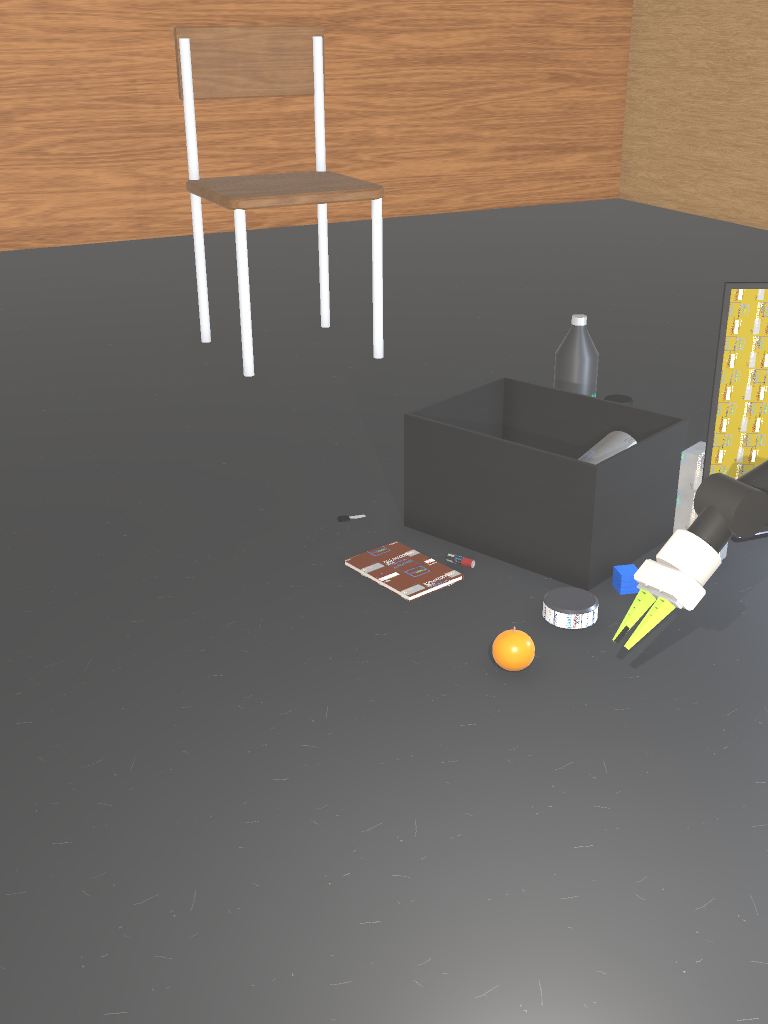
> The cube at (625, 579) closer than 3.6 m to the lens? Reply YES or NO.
YES
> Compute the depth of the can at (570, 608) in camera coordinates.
approximately 1.72 m
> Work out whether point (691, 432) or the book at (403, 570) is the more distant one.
point (691, 432)
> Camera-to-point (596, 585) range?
approximately 1.86 m
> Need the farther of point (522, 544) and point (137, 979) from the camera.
point (522, 544)
